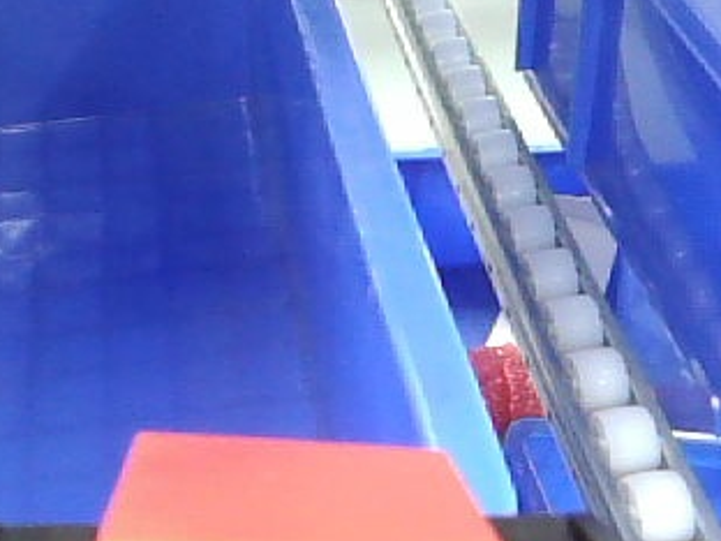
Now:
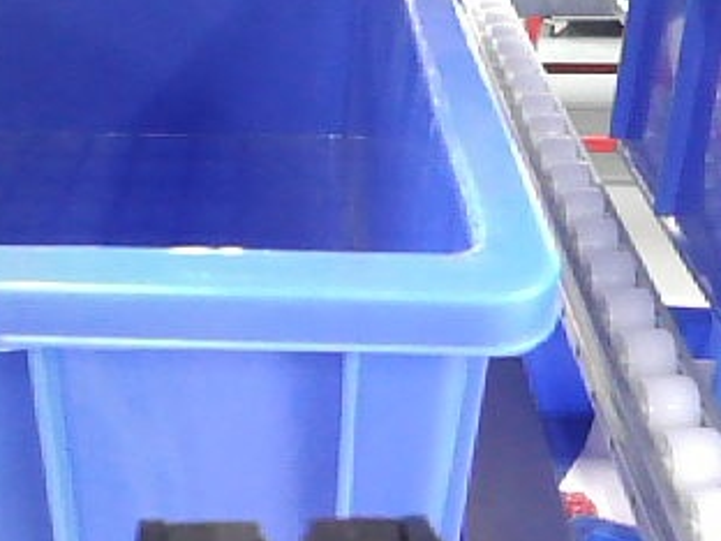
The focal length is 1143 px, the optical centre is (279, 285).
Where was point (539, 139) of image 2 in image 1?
[446, 71]
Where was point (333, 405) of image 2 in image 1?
out of view
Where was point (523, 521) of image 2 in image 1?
out of view
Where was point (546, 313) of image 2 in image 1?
out of view
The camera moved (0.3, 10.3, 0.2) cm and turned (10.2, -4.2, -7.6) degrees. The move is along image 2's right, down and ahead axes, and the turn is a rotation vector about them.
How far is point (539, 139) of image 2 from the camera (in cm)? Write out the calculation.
Same point in image 1: (446, 71)
Lens distortion: small
Corrected for the turn = (446, 71) rotated by (-10.2, 4.2, 7.6) degrees = (543, 304)
Disparity in y = 304 - 139 = 165 px
Pixels from centre = 304 - 285 = 19 px
Depth = (focal length * move down - pixels from centre * move ahead) / disparity = (1143 * 10.3 - 19 * 0.2) / 165 = (11772.9 - 3.8) / 165 = 11769.1 / 165 = 71.3 cm
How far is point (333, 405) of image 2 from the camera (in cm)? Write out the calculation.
Same point in image 1: out of view, so can't triangulate
Depth by eye: about 25.4 cm
